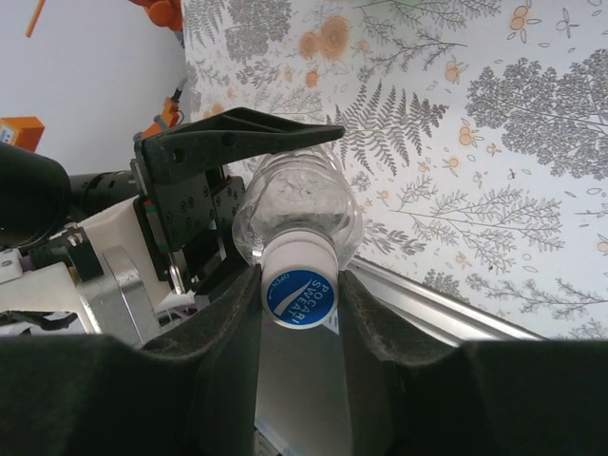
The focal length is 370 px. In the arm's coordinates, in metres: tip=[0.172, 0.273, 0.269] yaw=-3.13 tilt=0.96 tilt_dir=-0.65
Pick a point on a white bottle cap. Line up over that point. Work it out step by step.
White bottle cap: at (302, 297)
Where the gripper would land: (532, 182)
Gap right in the picture ≈ 0.014 m, after correcting for the viewing angle (in raw pixels, the point is left of the landing spot)
Gap up in the picture ≈ 0.000 m
Picture right, in the arm's axes = (cos(yaw), sin(yaw)) = (cos(-3.13), sin(-3.13)) = (-1.000, -0.012)
Picture up, in the arm's axes = (-sin(yaw), cos(yaw)) = (0.012, -1.000)
Move = gap right * picture right + gap up * picture up = 0.014 * (-1.000, -0.012) + 0.000 * (0.012, -1.000) = (-0.014, 0.000) m
Target = tip + move = (0.172, 0.273) + (-0.014, 0.000) = (0.158, 0.273) m
Length of the move = sqrt((-0.014)^2 + 0.000^2) = 0.014 m
Lined up to begin with (within 0.02 m)? 0.014 < 0.02, so yes
